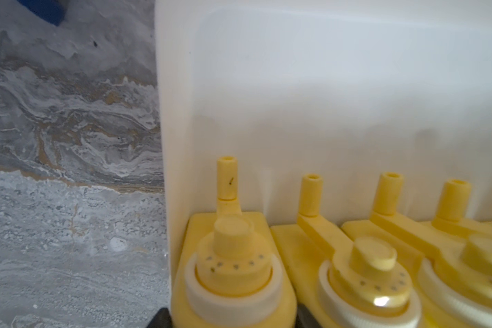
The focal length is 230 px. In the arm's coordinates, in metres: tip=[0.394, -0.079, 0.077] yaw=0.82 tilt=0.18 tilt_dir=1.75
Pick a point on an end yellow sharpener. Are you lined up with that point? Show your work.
End yellow sharpener: at (235, 287)
Where the gripper would land: (222, 236)
Error right in the picture ≈ -0.001 m
Error up in the picture ≈ 0.029 m, after correcting for the viewing angle (in raw pixels, the point is below the landing spot)
Picture right, in the arm's axes = (cos(yaw), sin(yaw)) = (cos(0.82), sin(0.82)) = (0.682, 0.731)
Picture up, in the arm's axes = (-sin(yaw), cos(yaw)) = (-0.731, 0.682)
Move = error right × picture right + error up × picture up = -0.001 × (0.682, 0.731) + 0.029 × (-0.731, 0.682) = (-0.022, 0.019) m
New position = tip + move = (0.394, -0.079) + (-0.022, 0.019) = (0.372, -0.060) m
Length of the move = √((-0.022)² + 0.019²) = 0.029 m
Lined up (within 0.02 m)? 0.029 ≥ 0.02, so no
